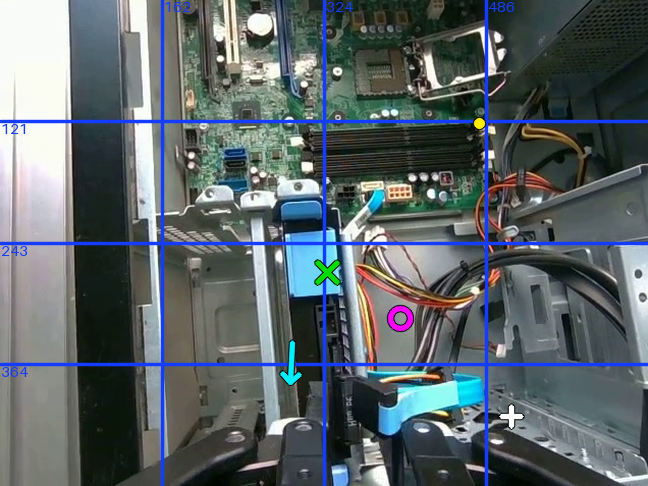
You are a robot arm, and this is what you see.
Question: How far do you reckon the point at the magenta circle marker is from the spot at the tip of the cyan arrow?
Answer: 0.174 m.

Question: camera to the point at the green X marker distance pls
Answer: 0.165 m.

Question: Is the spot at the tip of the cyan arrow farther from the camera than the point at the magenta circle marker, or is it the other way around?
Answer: The point at the magenta circle marker.

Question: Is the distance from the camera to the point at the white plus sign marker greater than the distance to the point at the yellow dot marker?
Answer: Nope.

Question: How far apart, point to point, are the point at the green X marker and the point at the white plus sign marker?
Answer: 0.195 m.

